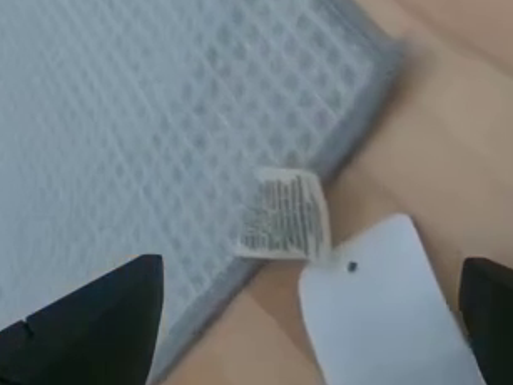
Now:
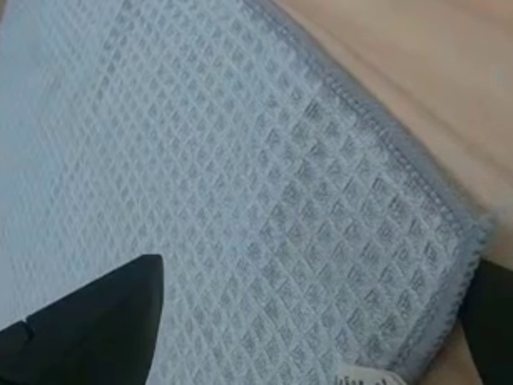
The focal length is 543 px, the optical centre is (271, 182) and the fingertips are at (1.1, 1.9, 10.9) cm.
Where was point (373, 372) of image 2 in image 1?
[289, 171]
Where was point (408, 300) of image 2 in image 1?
[324, 117]
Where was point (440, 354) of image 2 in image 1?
[349, 158]
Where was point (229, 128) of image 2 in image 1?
out of view
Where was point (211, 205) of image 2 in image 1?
[146, 55]
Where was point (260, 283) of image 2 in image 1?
[191, 120]
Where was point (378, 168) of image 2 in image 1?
[302, 8]
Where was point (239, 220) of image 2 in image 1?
[174, 64]
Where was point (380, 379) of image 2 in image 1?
[295, 175]
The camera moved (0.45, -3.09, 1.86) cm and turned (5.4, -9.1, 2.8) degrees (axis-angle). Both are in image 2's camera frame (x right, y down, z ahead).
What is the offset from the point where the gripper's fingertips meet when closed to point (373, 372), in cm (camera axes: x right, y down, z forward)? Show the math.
Same point in image 1: (289, 171)
Lens distortion: small
Corrected for the turn = (289, 171) rotated by (-5.4, 9.1, -2.8) degrees = (377, 220)
Parallax in y = 220 − 372 = -152 px
Pixels from centre = 220 − 182 = 38 px
Depth = (focal length × move down − pixels from centre × move ahead) ÷ parallax = (543 × (-3.09) − 38 × 1.86) ÷ (-152) = (-1677.87 − 70.68) ÷ (-152) = -1748.55 ÷ (-152) = 11.5 cm
Right of the camera = (x − centre x) × depth ÷ focal length = (373 − 271) × 11.5 ÷ 543 = 2.2 cm
Down from the camera = (y − centre y) × depth ÷ focal length = (372 − 182) × 11.5 ÷ 543 = 4.0 cm
Offset = (right, down, depth) − fingertips = (2.2, 4.0, 11.5) − (1.1, 1.9, 10.9) = (1.1, 2.1, 0.6) cm
Between the fingers? no
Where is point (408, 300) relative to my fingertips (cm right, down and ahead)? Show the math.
Same point in image 1: (324, 117)
Lens distortion: small
Corrected for the turn = (324, 117) rotated by (-5.4, 9.1, -2.8) degrees = (410, 163)
Parallax in y = 163 − 300 = -137 px
Pixels from centre = 163 − 182 = -19 px
Depth = (focal length × move down − pixels from centre × move ahead) ÷ parallax = (543 × (-3.09) − (-19) × 1.86) ÷ (-137) = (-1677.87 − (-35.34)) ÷ (-137) = -1642.53 ÷ (-137) = 12.0 cm
Right of the camera = (x − centre x) × depth ÷ focal length = (408 − 271) × 12.0 ÷ 543 = 3.0 cm
Down from the camera = (y − centre y) × depth ÷ focal length = (300 − 182) × 12.0 ÷ 543 = 2.6 cm
Offset = (right, down, depth) − fingertips = (3.0, 2.6, 12.0) − (1.1, 1.9, 10.9) = (1.9, 0.7, 1.1) cm
Between the fingers? maybe
